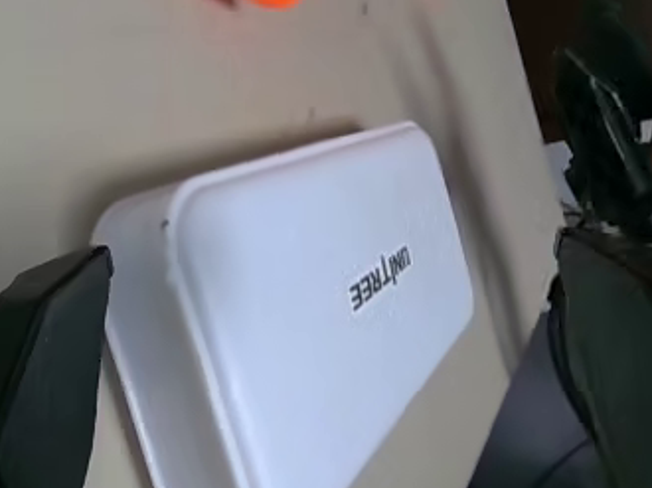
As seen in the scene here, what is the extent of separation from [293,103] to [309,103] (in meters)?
0.014

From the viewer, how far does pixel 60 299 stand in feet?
0.336

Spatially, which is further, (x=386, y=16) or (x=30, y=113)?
(x=386, y=16)

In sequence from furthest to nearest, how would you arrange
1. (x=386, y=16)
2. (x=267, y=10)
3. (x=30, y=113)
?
(x=386, y=16) → (x=267, y=10) → (x=30, y=113)

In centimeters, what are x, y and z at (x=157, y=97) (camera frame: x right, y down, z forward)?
(-4.6, -4.0, 20.8)

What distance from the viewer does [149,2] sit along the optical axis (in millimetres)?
214

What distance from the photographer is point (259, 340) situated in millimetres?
180

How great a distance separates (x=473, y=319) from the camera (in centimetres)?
43.4

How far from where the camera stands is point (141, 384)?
0.171 metres

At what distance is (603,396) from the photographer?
0.105m

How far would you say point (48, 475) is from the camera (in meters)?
0.093

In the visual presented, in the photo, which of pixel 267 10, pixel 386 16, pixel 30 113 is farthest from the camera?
pixel 386 16

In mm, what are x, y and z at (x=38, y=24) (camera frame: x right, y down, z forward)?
(-65, -49, 171)

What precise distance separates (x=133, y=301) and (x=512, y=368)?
1.202 feet

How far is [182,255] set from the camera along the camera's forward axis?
16.6cm

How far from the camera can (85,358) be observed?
0.112 m

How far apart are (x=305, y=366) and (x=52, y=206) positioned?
0.073m

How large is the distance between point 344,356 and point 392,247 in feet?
0.192

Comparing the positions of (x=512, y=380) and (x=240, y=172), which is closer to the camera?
(x=240, y=172)

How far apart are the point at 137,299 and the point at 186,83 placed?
0.262 feet

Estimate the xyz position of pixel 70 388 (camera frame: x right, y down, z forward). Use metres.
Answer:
(-0.035, 0.020, 0.104)

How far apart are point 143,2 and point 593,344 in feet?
0.510

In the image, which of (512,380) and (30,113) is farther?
(512,380)
